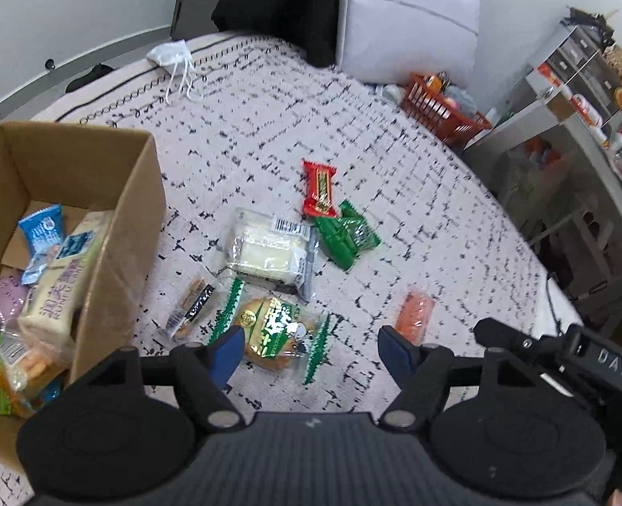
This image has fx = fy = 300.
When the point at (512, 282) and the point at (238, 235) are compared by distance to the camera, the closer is the point at (238, 235).
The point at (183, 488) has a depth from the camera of 37 millimeters.
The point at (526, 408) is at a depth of 52 millimeters.
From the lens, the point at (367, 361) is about 226 millimeters away.
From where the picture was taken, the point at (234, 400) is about 184 millimeters away.
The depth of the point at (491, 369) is 73 millimeters.
